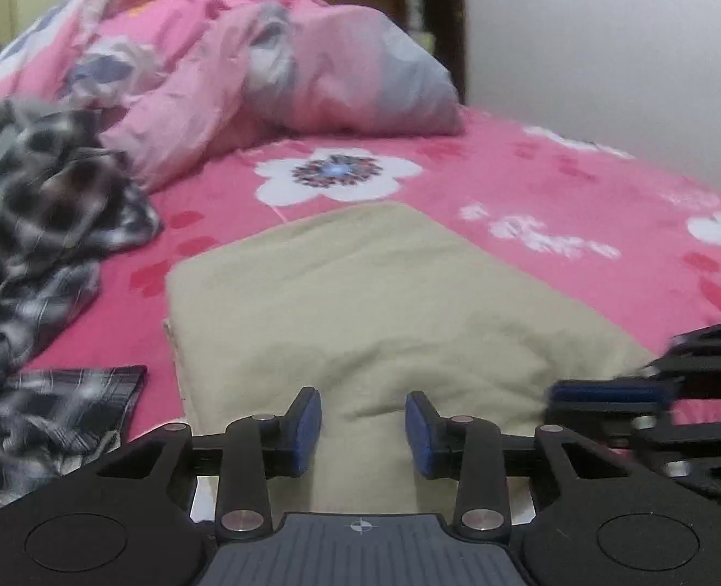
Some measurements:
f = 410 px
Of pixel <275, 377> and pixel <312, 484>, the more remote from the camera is pixel <275, 377>.
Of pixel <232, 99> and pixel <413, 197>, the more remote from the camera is pixel <232, 99>.
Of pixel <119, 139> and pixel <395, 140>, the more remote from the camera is pixel <395, 140>.
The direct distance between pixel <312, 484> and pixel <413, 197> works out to 394 mm.
